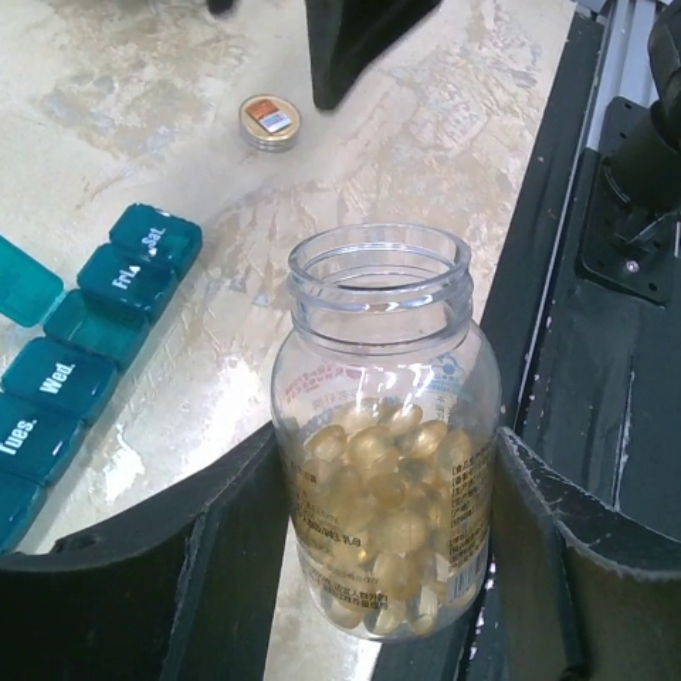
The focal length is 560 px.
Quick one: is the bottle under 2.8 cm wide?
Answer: no
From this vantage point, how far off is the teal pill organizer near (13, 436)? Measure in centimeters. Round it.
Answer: The distance from the camera to the teal pill organizer near (13, 436) is 23 cm.
